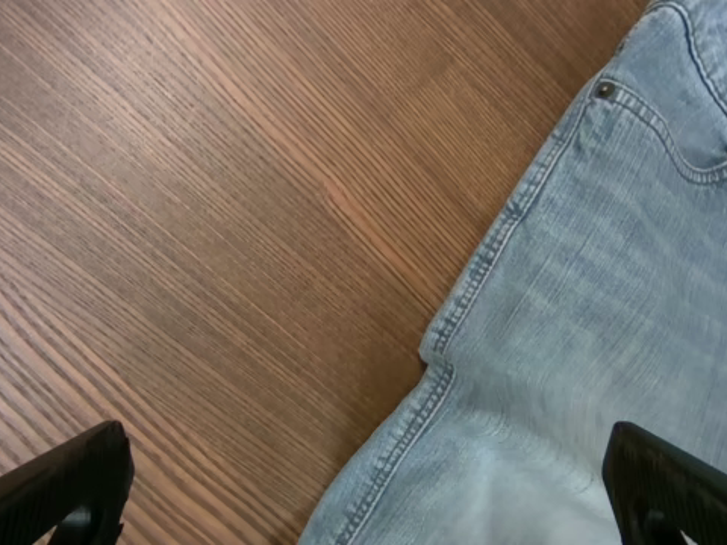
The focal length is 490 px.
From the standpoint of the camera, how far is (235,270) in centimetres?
23.0

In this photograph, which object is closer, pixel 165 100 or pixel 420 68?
pixel 165 100

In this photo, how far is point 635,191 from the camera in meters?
0.268

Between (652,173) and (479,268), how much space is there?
117 mm

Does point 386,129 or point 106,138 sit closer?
point 106,138

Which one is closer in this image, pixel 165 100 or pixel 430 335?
pixel 165 100

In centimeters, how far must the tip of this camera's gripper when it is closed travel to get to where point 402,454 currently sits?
16.3

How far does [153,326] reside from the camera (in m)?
0.223

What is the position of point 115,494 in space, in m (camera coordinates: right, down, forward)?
(-0.046, 0.041, 0.091)

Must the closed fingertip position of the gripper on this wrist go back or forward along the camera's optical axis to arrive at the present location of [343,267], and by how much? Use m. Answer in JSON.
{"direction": "forward", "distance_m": 0.144}

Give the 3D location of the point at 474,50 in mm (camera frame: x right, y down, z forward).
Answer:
(57, -114, 251)

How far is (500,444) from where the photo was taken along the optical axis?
258 mm

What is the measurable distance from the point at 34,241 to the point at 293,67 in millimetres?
139

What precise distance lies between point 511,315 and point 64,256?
0.214m

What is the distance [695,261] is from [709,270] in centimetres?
1.1

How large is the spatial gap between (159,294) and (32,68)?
0.362 feet

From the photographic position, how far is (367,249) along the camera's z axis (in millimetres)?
242

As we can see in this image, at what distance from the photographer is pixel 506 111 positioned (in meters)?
0.255

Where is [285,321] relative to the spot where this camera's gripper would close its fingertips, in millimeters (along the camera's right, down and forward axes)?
(-38, -11, 140)

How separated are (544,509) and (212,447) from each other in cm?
17.9

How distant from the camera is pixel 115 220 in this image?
0.219 m

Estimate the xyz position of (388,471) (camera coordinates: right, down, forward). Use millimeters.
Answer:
(13, 100, 245)

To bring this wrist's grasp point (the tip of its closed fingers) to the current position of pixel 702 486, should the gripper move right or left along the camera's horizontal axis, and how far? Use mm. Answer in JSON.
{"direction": "right", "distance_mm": 47}

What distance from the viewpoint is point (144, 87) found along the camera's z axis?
22.0 cm

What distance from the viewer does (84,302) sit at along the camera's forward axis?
0.218 meters
